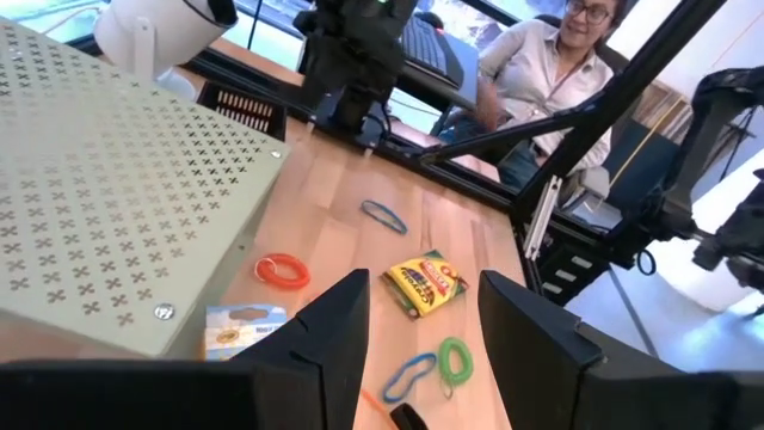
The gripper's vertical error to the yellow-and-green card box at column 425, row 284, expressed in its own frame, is 18.6 cm down.
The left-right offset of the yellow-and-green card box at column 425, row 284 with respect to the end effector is 3.8 cm right.
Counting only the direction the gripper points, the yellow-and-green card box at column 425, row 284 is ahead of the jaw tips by 32.8 cm.
